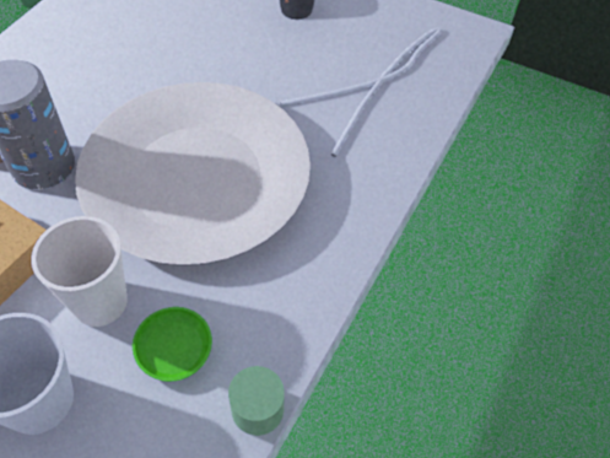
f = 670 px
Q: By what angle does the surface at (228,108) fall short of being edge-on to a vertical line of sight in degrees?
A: 65
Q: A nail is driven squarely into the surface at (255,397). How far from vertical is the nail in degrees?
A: 0
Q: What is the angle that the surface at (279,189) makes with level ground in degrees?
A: 24
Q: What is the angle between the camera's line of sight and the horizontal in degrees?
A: 56
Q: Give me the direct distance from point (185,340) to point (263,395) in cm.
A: 10
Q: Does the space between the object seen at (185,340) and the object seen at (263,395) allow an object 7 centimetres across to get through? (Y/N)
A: N.
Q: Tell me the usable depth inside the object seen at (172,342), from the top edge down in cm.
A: 1
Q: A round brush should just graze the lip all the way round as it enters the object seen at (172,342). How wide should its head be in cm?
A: 6
